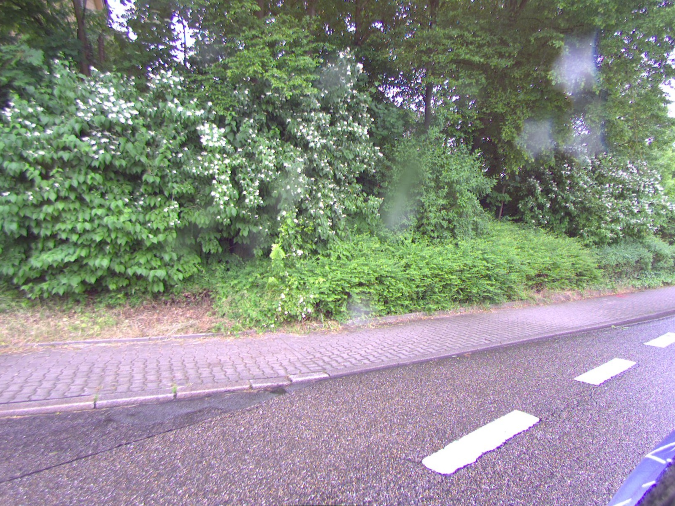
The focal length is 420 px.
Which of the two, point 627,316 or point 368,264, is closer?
point 368,264

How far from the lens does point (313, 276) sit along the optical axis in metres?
6.99

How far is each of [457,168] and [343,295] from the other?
4.12 m

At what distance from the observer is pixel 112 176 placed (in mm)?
5995

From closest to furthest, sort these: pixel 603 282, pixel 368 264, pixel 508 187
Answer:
1. pixel 368 264
2. pixel 603 282
3. pixel 508 187

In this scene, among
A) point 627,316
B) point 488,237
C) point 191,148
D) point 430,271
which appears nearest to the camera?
point 191,148

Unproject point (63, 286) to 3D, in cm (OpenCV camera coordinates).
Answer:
(-399, 48, 597)

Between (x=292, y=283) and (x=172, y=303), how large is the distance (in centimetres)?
197

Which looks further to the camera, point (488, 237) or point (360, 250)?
point (488, 237)

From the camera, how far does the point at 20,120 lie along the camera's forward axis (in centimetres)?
552

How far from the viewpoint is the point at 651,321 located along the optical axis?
8812mm

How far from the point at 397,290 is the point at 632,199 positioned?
11.1m

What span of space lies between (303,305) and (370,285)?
1.50 meters

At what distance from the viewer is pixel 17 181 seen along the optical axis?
565 cm

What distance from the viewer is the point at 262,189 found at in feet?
23.3

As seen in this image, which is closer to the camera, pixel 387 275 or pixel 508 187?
pixel 387 275

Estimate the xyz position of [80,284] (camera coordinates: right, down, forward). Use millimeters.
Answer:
(-3811, 450, 6096)

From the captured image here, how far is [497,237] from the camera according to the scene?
10.3 meters

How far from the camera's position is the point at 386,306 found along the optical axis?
7816 mm

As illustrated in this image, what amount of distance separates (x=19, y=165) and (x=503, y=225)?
10225 mm

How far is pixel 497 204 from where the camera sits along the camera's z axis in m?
13.6

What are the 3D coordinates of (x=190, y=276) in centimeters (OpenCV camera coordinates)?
(-252, 38, 708)

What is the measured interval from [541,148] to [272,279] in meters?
10.2
